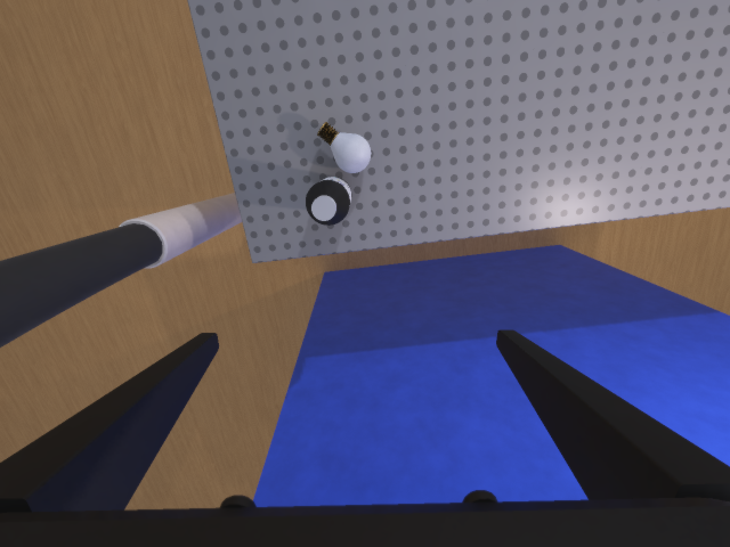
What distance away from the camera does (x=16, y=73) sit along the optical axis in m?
1.254

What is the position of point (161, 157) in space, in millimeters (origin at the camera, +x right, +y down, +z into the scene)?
(-872, -496, 1366)

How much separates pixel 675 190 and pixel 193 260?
1.671 meters

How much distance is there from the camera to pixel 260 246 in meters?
0.584

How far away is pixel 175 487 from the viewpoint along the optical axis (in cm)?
201.3

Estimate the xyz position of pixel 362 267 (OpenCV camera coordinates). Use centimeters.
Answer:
(-1.4, -3.0, 154.6)

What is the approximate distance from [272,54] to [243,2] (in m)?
0.072

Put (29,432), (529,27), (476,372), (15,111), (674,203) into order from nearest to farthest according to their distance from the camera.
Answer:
(529,27)
(674,203)
(476,372)
(15,111)
(29,432)

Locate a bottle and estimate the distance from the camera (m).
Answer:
[326, 204], 0.390 m

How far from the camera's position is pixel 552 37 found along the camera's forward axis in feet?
1.585

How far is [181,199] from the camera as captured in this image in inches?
56.14

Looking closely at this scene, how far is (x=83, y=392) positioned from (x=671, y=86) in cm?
258.1

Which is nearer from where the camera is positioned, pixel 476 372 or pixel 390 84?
pixel 390 84

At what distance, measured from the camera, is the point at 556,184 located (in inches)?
21.88

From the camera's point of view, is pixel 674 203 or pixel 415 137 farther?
pixel 674 203

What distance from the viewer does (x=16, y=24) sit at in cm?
120.1

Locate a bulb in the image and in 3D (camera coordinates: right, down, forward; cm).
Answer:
(347, 148), at (-2.6, -18.7, 47.8)

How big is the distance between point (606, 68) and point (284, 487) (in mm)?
843

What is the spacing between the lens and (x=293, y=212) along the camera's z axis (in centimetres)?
56.4
